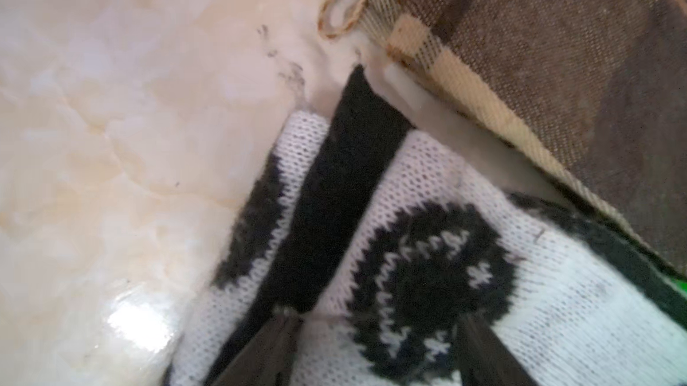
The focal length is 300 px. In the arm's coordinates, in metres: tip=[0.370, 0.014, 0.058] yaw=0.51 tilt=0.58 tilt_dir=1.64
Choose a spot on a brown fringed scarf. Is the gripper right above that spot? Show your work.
Brown fringed scarf: pixel (611, 60)
Spot straight below the gripper: (372, 331)
Gap right in the picture: about 0.129 m
Gap up in the picture: about 0.100 m
Picture right, in the arm's axes = (cos(yaw), sin(yaw)) = (cos(0.51), sin(0.51)) = (0.873, 0.488)
Picture up, in the arm's axes = (-sin(yaw), cos(yaw)) = (-0.488, 0.873)
Move = gap right * picture right + gap up * picture up = 0.129 * (0.873, 0.488) + 0.100 * (-0.488, 0.873) = (0.064, 0.150) m
Goal = tip + move = (0.370, 0.014) + (0.064, 0.150) = (0.434, 0.164) m
Length of the move = sqrt(0.064^2 + 0.150^2) = 0.163 m
Lined up (within 0.02 m)? 0.163 >= 0.02, so no
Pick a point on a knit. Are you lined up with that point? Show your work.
Knit: pixel (565, 337)
Spot straight below the gripper: (372, 331)
Gap right in the picture: about 0.079 m
Gap up in the picture: about -0.013 m
Picture right, in the arm's axes = (cos(yaw), sin(yaw)) = (cos(0.51), sin(0.51)) = (0.873, 0.488)
Picture up, in the arm's axes = (-sin(yaw), cos(yaw)) = (-0.488, 0.873)
Move = gap right * picture right + gap up * picture up = 0.079 * (0.873, 0.488) + (-0.013) * (-0.488, 0.873) = (0.075, 0.027) m
Goal = tip + move = (0.370, 0.014) + (0.075, 0.027) = (0.445, 0.041) m
Length of the move = sqrt(0.075^2 + 0.027^2) = 0.080 m
Lined up (within 0.02 m)? 0.080 >= 0.02, so no
